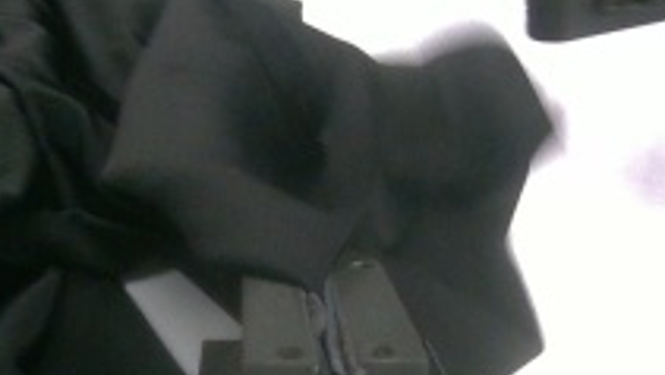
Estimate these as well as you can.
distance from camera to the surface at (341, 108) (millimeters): 196
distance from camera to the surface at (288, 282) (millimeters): 106
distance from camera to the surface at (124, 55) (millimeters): 205
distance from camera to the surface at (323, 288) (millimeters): 104
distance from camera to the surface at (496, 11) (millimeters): 339
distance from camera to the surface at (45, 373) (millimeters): 139
